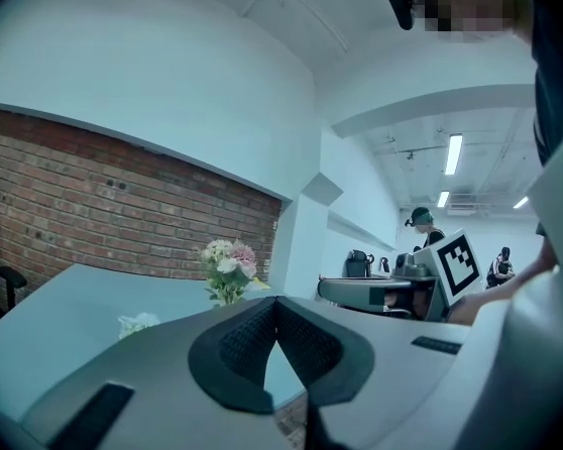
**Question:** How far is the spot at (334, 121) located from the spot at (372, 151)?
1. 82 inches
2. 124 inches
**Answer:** 1.

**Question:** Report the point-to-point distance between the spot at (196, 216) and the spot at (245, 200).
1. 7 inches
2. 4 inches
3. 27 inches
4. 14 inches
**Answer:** 4.

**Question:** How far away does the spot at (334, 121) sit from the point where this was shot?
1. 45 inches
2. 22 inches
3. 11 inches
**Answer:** 1.

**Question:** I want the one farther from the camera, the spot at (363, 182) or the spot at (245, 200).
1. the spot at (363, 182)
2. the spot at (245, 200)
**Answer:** 1.

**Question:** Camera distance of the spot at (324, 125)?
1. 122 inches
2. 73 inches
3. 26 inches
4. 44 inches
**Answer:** 4.

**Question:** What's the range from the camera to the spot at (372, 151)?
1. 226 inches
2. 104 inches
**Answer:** 2.

